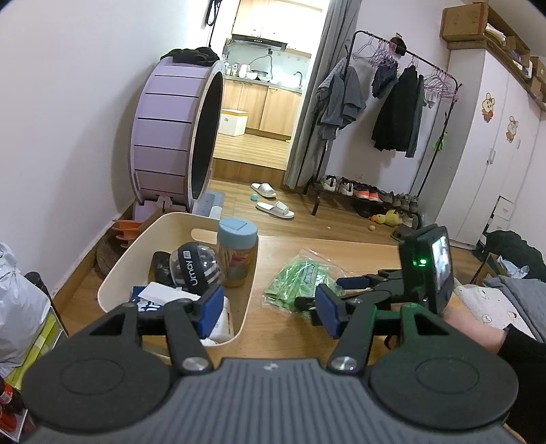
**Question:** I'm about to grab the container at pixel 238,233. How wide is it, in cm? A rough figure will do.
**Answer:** around 5 cm

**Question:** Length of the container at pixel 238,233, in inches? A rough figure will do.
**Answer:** around 3 in

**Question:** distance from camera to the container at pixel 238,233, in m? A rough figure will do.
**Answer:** around 0.29 m

